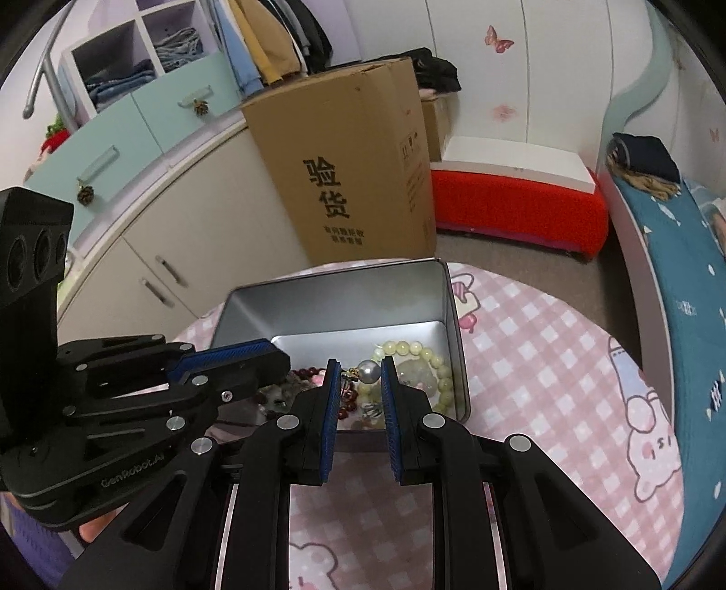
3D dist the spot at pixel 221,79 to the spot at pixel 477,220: 112.2 cm
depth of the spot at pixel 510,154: 91.5 cm
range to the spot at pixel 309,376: 19.8 cm
